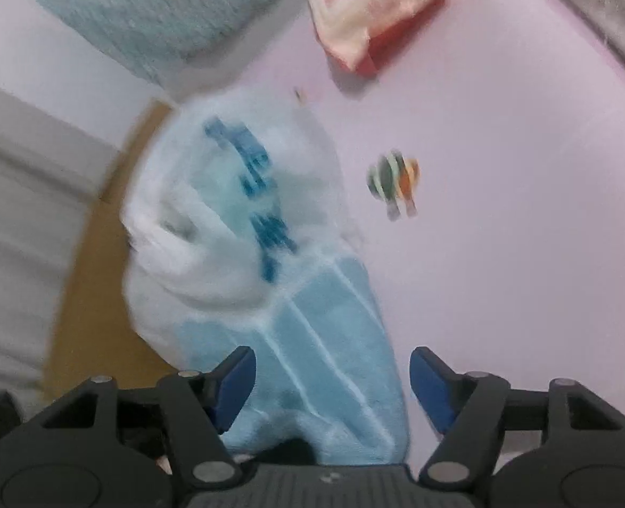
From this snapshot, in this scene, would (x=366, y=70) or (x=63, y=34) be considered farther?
(x=63, y=34)

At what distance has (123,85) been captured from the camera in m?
1.725

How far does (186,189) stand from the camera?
0.861 ft

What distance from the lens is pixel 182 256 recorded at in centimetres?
25.0

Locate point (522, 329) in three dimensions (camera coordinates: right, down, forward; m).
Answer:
(0.083, 0.030, 0.141)

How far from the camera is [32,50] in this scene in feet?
4.416

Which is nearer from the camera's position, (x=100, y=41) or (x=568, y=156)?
(x=568, y=156)

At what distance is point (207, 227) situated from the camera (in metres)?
0.235

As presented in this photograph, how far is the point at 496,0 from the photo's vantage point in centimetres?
21.0

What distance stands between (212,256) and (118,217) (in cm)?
21.0

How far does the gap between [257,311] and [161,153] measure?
15.9 centimetres

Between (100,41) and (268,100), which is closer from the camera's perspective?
(268,100)

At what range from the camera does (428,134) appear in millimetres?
227

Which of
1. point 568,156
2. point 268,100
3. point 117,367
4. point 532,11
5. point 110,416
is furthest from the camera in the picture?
point 117,367

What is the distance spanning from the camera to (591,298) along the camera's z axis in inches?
4.73

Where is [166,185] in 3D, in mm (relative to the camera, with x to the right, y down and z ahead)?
(-109, -51, 282)

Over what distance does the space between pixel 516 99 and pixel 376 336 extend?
5.66 inches

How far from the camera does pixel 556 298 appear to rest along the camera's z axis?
0.434ft

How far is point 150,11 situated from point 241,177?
1875 millimetres

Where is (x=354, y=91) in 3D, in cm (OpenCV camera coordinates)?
(3.5, -13.8, 31.7)

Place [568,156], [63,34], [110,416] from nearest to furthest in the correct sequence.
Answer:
[110,416] < [568,156] < [63,34]

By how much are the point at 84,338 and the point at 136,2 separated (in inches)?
72.90

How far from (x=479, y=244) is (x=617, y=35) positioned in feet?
0.437
